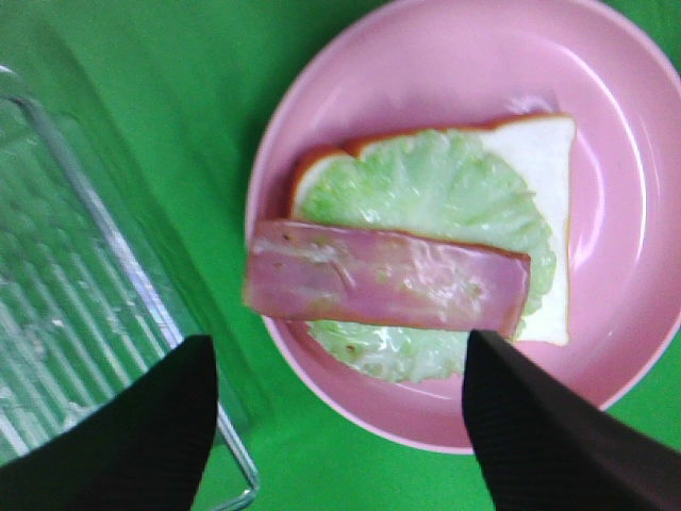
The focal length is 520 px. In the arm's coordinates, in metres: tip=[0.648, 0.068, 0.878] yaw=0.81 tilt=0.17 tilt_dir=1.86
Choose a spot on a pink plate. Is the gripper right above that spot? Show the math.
Pink plate: at (424, 63)
Spot straight below the gripper: (312, 254)
Offset right in the picture: about 0.049 m
Offset up in the picture: about 0.082 m
Picture right, in the arm's axes = (cos(yaw), sin(yaw)) = (cos(0.81), sin(0.81)) = (0.689, 0.724)
Picture up, in the arm's axes = (-sin(yaw), cos(yaw)) = (-0.724, 0.689)
Move = offset right * picture right + offset up * picture up = 0.049 * (0.689, 0.724) + 0.082 * (-0.724, 0.689) = (-0.026, 0.092) m
New position = tip + move = (0.648, 0.068) + (-0.026, 0.092) = (0.622, 0.160) m
Length of the move = sqrt((-0.026)^2 + 0.092^2) = 0.096 m
Lined up (within 0.02 m)? 0.096 >= 0.02, so no
